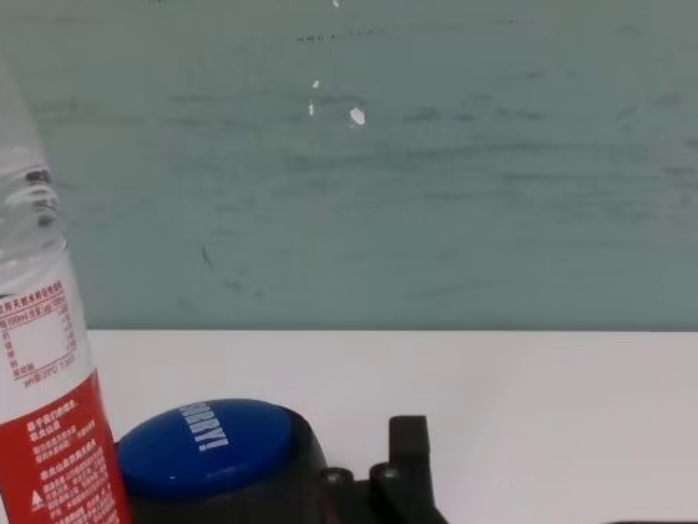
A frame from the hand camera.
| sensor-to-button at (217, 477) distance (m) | 0.302 |
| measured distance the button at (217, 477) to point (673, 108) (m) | 0.287 |
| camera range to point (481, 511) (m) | 0.327 |
